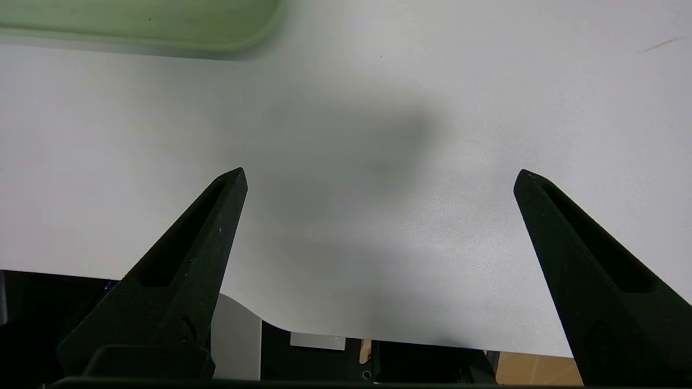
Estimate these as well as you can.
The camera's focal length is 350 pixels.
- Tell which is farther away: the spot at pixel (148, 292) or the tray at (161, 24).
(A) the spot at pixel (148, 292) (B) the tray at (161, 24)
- B
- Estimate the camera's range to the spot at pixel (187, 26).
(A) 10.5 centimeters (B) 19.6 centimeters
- B
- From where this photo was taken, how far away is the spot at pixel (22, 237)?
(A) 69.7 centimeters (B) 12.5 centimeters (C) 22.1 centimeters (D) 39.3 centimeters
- C
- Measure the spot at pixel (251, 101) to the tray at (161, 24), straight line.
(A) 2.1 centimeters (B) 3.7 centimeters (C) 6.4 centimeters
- C
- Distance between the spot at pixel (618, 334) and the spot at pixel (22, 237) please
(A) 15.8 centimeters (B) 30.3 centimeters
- B
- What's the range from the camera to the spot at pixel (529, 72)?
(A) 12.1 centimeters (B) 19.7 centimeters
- B
